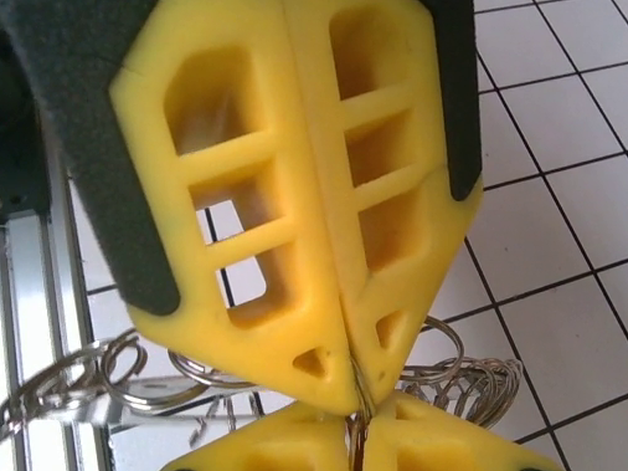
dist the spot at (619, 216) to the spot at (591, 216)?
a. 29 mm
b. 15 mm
a.
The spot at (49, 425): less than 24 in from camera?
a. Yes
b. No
a.
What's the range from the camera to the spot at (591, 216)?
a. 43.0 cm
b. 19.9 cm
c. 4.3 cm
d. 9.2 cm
a.
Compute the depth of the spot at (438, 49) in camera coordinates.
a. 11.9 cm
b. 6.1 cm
b.
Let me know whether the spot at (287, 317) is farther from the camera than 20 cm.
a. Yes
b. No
b.
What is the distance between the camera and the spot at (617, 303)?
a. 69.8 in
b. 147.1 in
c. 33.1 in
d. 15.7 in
d.
